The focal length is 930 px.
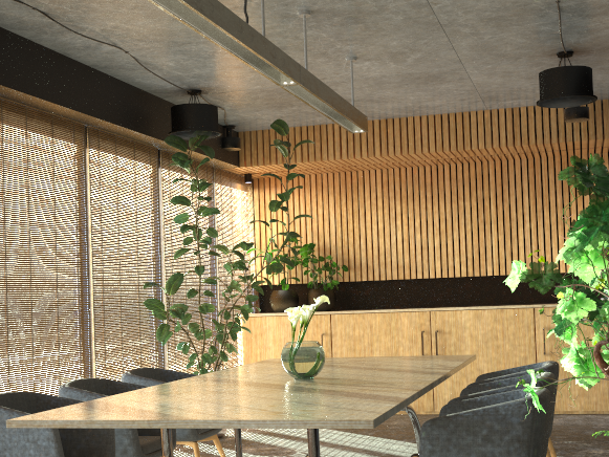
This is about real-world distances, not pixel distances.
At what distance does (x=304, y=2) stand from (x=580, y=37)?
250cm

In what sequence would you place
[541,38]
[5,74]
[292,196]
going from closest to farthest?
1. [5,74]
2. [541,38]
3. [292,196]

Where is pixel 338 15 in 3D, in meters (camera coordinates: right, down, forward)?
(0.24, -1.54, 6.79)

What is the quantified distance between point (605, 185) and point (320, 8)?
4673 millimetres

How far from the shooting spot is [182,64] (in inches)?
317

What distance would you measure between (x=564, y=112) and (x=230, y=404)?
631cm

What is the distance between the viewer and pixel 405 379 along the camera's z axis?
18.8 feet

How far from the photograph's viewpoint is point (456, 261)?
1163 cm

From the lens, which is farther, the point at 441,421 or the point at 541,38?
the point at 541,38

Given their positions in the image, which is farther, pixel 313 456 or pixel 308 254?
pixel 308 254

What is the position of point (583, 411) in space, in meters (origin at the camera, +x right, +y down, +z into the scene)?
(3.20, 2.10, 10.53)

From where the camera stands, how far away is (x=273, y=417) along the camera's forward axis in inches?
164

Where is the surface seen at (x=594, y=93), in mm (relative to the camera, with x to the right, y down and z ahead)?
(3071, -1422, 9824)

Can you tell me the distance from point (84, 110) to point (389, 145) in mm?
4066

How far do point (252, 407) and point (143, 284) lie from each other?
4835mm

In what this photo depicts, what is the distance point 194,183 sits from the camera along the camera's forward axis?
9766 mm

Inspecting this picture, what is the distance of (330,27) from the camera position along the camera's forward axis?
23.3 ft

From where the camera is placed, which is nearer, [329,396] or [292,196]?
[329,396]

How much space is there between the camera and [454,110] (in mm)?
10478

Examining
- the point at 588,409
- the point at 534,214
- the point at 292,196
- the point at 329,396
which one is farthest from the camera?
the point at 292,196

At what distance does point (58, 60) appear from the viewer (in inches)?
297

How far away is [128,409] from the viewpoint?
473cm

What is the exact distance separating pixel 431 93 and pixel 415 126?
1.19 m
